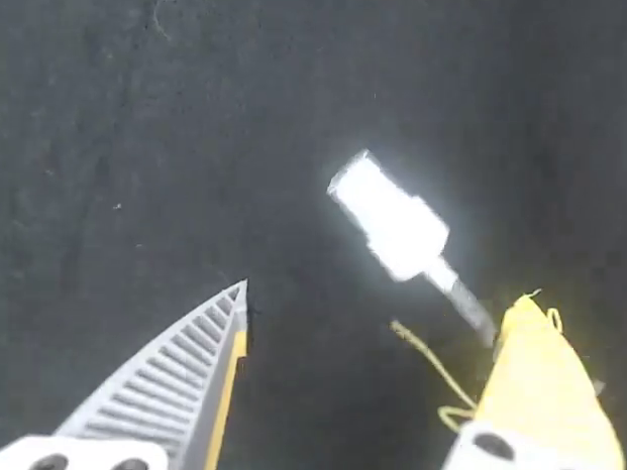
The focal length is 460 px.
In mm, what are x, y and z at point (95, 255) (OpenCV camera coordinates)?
(-70, 7, 146)

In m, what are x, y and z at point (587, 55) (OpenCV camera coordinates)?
(0.088, -0.058, 0.150)

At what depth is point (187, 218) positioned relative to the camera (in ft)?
0.482

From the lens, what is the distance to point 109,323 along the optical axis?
0.152 m

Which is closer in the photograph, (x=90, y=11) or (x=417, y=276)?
(x=90, y=11)

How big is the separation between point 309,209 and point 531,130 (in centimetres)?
7.7

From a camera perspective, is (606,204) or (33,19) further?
(606,204)

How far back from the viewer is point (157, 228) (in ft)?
0.481

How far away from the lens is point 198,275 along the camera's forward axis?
151 mm

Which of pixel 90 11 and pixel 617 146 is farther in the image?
pixel 617 146

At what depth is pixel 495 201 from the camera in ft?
0.515

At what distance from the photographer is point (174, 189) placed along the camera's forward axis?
0.145 meters

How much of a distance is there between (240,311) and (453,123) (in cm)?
9.1

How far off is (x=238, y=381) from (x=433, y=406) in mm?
72

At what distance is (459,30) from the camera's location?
14.4cm

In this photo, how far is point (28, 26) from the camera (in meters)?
0.131

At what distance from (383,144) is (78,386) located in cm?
13.1

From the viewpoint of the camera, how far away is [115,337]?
153 mm

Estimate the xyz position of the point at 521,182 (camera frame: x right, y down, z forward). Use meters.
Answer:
(0.070, -0.018, 0.157)

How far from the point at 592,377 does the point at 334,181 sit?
0.410 ft

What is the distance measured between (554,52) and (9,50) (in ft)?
0.547
